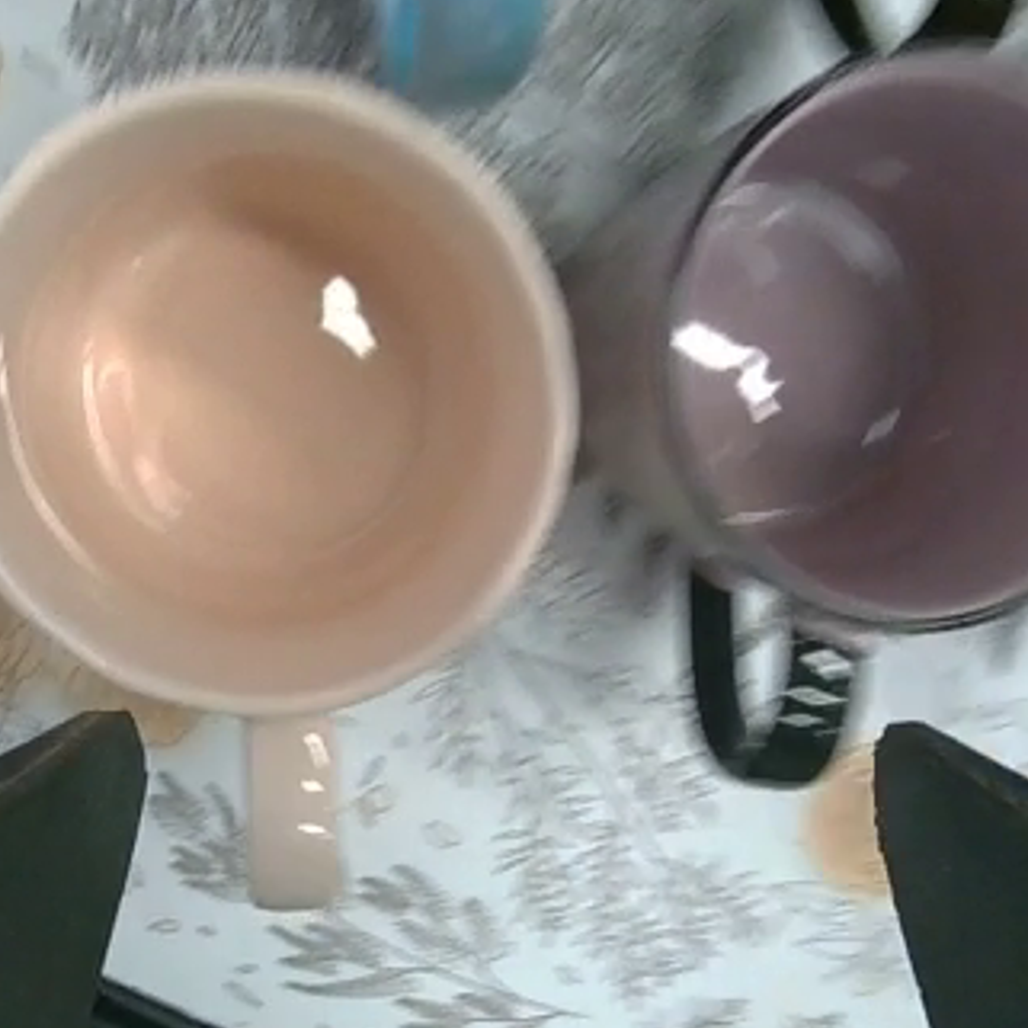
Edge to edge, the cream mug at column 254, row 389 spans 3.4 inches.
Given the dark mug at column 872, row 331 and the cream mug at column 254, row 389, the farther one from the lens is the dark mug.
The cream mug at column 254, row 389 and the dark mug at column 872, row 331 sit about 5.7 inches from each other.
